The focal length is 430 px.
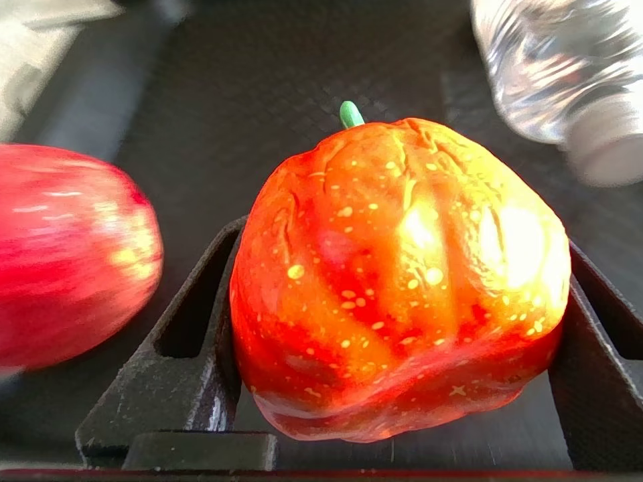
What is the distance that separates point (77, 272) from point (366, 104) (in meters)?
0.163

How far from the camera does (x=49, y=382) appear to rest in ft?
0.640

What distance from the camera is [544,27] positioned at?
6.25 inches

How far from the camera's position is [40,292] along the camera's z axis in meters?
0.144

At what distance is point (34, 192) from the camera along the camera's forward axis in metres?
0.145

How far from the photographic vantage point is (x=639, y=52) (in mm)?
145

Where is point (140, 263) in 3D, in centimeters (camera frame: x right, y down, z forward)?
(-6.7, 0.8, 16.7)

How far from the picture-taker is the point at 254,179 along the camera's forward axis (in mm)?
224

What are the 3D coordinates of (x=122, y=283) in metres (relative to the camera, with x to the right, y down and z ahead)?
(-0.071, 0.015, 0.161)

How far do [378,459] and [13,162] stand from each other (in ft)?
0.515

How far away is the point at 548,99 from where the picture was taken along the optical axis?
16.4 cm

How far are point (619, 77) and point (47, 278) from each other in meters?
0.206

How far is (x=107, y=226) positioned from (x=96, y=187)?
0.015m

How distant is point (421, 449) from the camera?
14.6 cm

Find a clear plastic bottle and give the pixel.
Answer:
(553, 74)
